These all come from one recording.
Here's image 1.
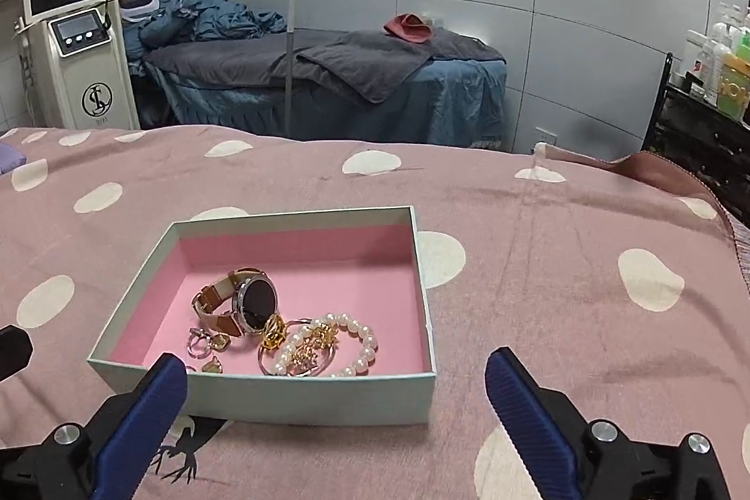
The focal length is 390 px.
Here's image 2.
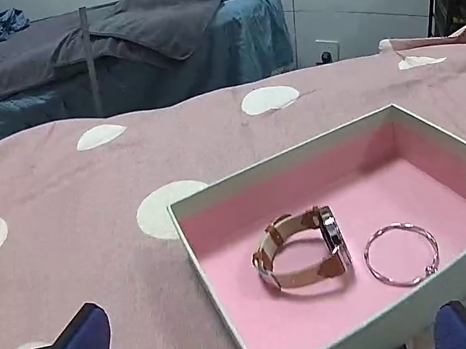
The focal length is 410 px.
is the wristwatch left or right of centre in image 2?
right
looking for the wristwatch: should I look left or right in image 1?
left
